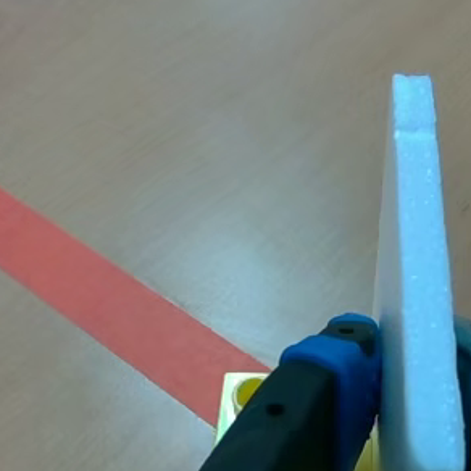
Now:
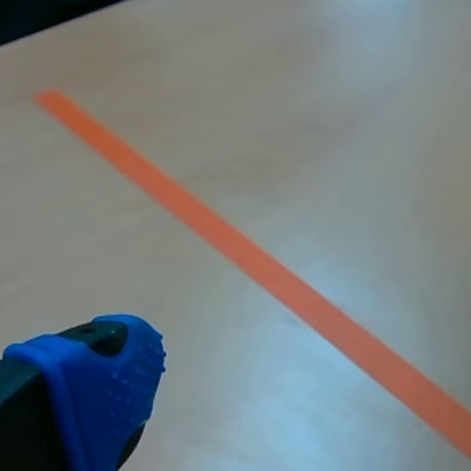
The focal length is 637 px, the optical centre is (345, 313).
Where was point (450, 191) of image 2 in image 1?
[323, 39]
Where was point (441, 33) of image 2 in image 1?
out of view
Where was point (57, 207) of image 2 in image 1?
out of view
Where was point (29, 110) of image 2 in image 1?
out of view
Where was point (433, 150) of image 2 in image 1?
out of view
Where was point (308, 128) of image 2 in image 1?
out of view
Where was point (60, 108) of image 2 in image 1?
out of view
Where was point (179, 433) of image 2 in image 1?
out of view
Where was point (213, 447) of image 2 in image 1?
out of view
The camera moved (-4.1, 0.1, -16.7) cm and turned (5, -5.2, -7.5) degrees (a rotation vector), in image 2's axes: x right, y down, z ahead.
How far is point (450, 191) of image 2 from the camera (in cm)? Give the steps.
Same point in image 1: (323, 39)
Lens distortion: small
With the camera's turn undone = (323, 39) rotated by (-5, 5.2, 7.5) degrees = (412, 105)
Disparity in y = 105 - 191 = -86 px
Pixels from centre = 105 - 313 = -208 px
Depth = (focal length * move down - pixels from centre * move ahead) / disparity = (637 * 0.1 - (-208) * (-16.7)) / (-86) = (63.7 - 3473.6) / (-86) = -3409.9 / (-86) = 39.6 cm
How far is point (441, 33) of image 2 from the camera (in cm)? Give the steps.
Same point in image 1: out of view, so can't triangulate
Depth by eye ~ 51.0 cm
